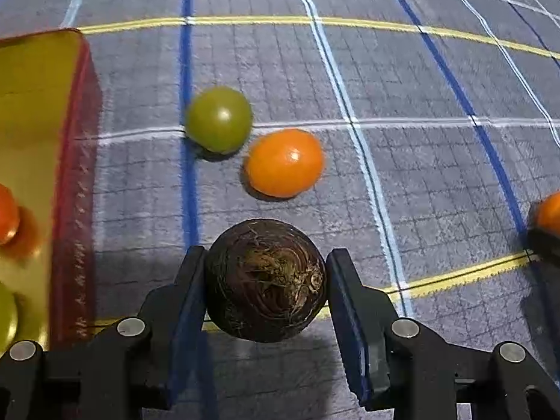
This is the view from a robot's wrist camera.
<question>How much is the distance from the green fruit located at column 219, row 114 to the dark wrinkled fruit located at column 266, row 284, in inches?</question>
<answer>Roughly 4.2 in</answer>
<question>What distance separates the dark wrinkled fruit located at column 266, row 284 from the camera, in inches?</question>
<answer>Roughly 3.8 in</answer>
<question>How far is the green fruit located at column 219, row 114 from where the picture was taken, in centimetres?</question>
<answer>Roughly 18.4 cm</answer>
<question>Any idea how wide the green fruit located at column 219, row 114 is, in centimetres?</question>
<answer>Roughly 3.5 cm</answer>
